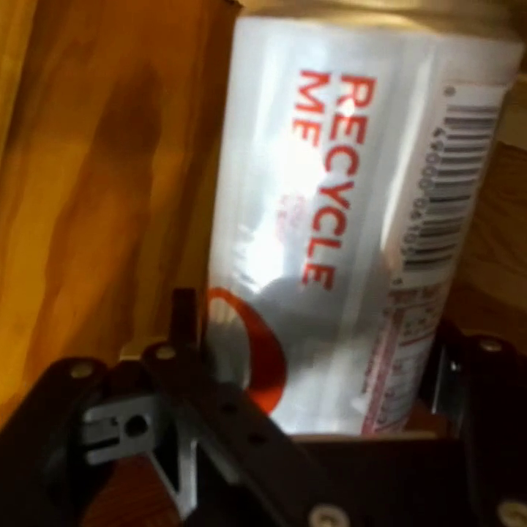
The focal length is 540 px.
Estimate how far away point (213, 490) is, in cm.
8.8
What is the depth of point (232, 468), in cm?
8.3
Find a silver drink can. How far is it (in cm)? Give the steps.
Location: (345, 205)
Opposite edges: (214, 206), (465, 233)
Span in the image = sqrt((465 - 214)**2 + (233 - 206)**2) = 252 px
True span ~ 5.6 cm
Distance from the camera = focal length * true span / span in the image = 540 * 5.6 / 252 = 12.0 cm
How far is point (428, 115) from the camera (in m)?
0.102
